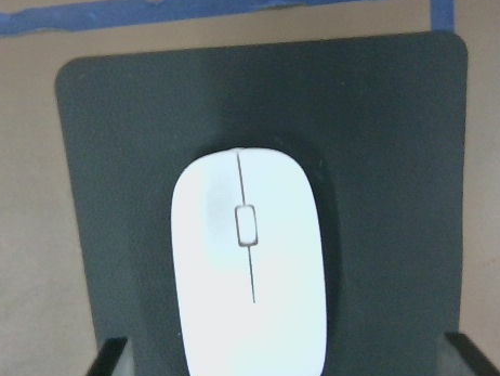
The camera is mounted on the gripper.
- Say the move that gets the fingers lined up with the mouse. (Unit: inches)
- 0.4 inches to the left, 0.6 inches up
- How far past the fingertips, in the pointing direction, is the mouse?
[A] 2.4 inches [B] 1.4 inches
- [B] 1.4 inches
